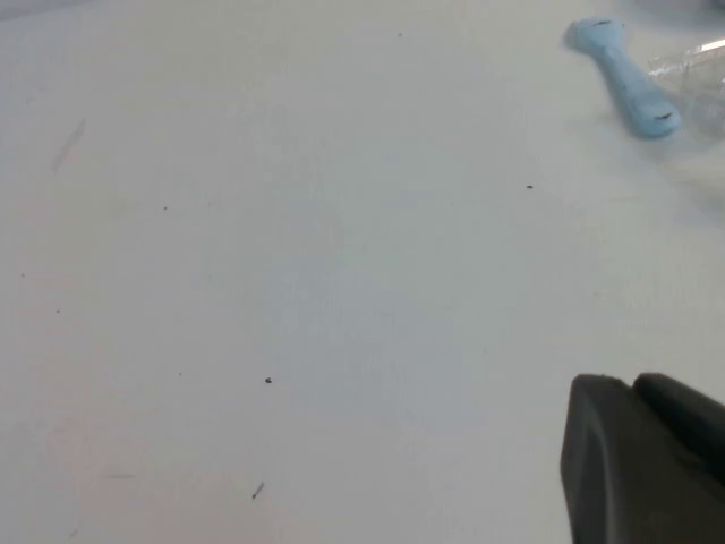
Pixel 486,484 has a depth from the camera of 25.5 centimeters.
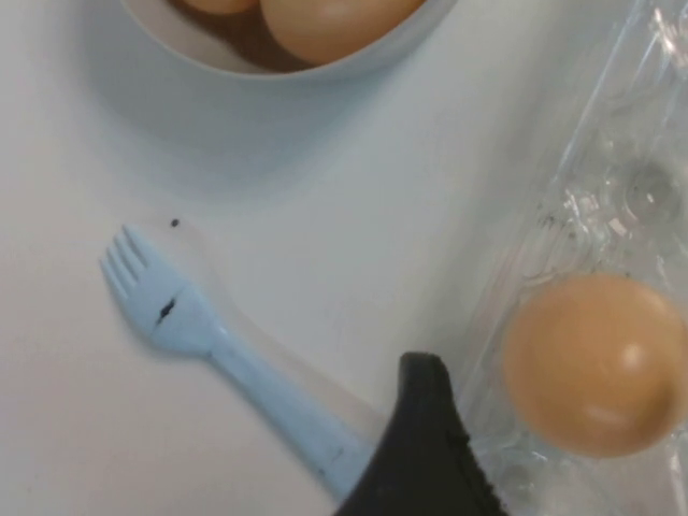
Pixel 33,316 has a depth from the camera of 26.6 centimeters.
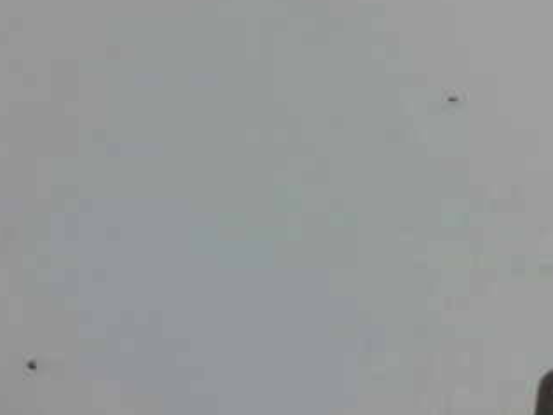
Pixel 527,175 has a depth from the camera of 33.6 centimeters.
